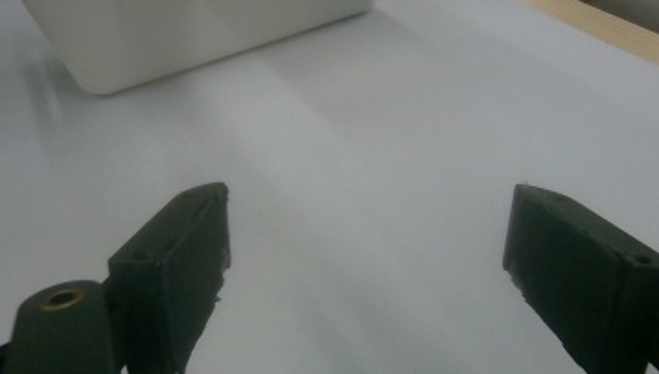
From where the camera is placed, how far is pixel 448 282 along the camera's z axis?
0.20m

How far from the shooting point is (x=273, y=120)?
27.8cm

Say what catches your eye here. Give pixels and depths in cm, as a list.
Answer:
- bin (190, 24): 28.7 cm

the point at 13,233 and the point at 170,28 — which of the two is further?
the point at 170,28

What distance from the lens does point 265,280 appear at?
0.663ft

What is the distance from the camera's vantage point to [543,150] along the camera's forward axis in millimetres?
255

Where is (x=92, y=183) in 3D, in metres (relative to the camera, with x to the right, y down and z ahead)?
(-0.144, -0.002, 0.243)

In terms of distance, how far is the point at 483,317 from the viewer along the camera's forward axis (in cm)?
18.8

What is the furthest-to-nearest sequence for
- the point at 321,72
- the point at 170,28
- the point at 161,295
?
1. the point at 321,72
2. the point at 170,28
3. the point at 161,295

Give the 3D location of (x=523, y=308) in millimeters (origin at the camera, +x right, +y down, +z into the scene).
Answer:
(92, 58, 190)

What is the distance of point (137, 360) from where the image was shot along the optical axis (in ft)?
0.22

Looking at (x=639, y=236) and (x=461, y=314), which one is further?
(x=639, y=236)

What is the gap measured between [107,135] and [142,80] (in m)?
0.05

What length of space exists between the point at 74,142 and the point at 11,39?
173 millimetres

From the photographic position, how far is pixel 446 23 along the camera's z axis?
0.36m

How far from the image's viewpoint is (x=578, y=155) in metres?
0.25

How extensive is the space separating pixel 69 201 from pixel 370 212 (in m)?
0.18

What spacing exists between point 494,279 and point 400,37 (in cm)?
22.7
